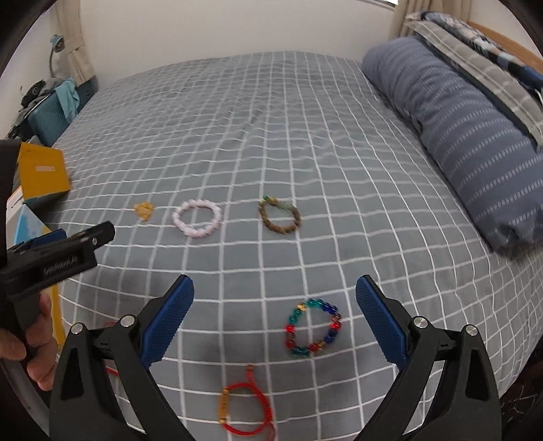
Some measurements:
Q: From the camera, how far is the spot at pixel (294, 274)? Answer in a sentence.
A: That's 24.5 centimeters.
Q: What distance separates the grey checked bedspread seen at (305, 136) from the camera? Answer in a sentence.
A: It's about 44.0 centimeters away.
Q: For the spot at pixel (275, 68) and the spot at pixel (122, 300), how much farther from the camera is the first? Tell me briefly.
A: By about 46.3 centimeters.
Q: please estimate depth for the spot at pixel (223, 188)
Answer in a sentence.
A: It's roughly 33.0 centimeters from the lens.
